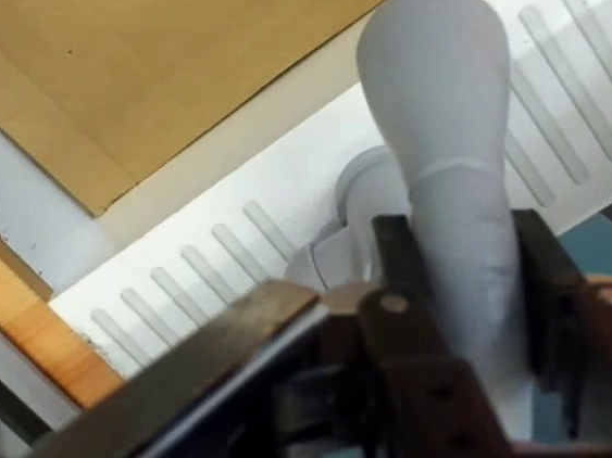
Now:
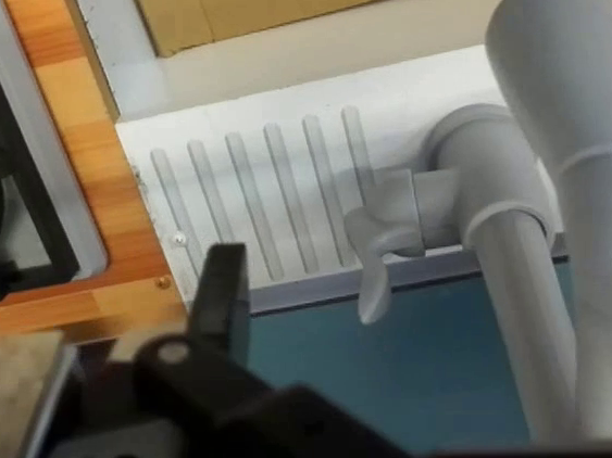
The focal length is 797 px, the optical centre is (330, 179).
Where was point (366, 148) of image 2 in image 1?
[282, 232]
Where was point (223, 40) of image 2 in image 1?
[143, 180]
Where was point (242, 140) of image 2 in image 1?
[167, 271]
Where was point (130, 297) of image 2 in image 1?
hidden
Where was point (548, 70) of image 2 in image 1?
moved
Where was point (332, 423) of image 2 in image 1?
on the gripper
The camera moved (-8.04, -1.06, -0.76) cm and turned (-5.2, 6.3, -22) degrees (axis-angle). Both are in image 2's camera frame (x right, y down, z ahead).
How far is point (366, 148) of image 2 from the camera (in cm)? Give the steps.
Match in image 1: (282, 232)
Lens distortion: small
Corrected for the turn = (282, 232) rotated by (5.2, -6.3, 22) degrees = (192, 123)
Shift in x = 192 − 366 = -174 px
Pixels from centre = 192 − 330 = -138 px
Depth = (focal length × move right − pixels from centre × move ahead) / shift = (797 × (-8.04) − (-138) × (-0.76)) / (-174) = (-6407.88 − 104.88) / (-174) = -6512.76 / (-174) = 37.4 cm
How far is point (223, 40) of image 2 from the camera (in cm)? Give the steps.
Match in image 1: (143, 180)
Lens distortion: small
Corrected for the turn = (143, 180) rotated by (5.2, -6.3, 22) degrees = (76, 18)
Shift in x = 76 − 223 = -147 px
Pixels from centre = 76 − 330 = -254 px
Depth = (focal length × move right − pixels from centre × move ahead) / shift = (797 × (-8.04) − (-254) × (-0.76)) / (-147) = (-6407.88 − 193.04) / (-147) = -6600.92 / (-147) = 44.9 cm
